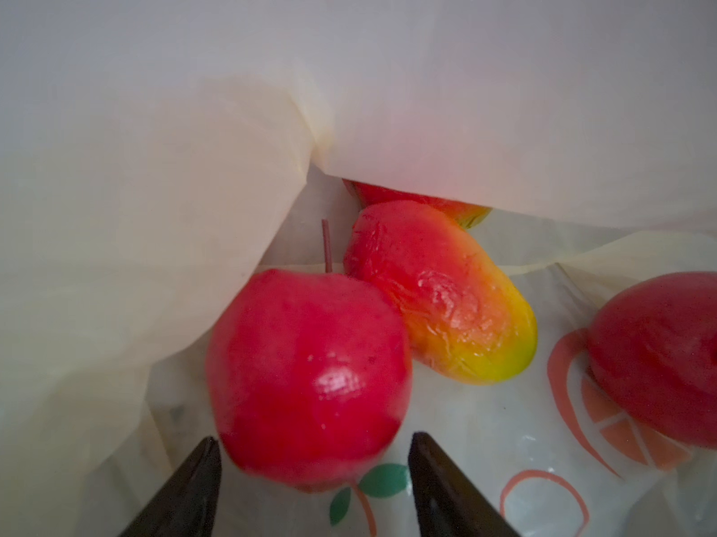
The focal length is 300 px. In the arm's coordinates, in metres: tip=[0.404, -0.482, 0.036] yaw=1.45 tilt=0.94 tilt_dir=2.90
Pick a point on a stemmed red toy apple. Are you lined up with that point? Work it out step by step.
Stemmed red toy apple: pixel (307, 372)
Where the gripper would land if lowered vertically: (314, 449)
Gap right in the image ≈ -0.006 m
Gap up in the image ≈ 0.017 m
Image right, in the arm's axes = (cos(yaw), sin(yaw)) = (cos(1.45), sin(1.45)) = (0.121, 0.993)
Image up, in the arm's axes = (-sin(yaw), cos(yaw)) = (-0.993, 0.121)
Move = gap right * image right + gap up * image up = -0.006 * (0.121, 0.993) + 0.017 * (-0.993, 0.121) = (-0.018, -0.004) m
New position = tip + move = (0.404, -0.482) + (-0.018, -0.004) = (0.386, -0.486) m
Length of the move = sqrt((-0.018)^2 + (-0.004)^2) = 0.018 m
Lined up (within 0.02 m)? 0.018 < 0.02, so yes
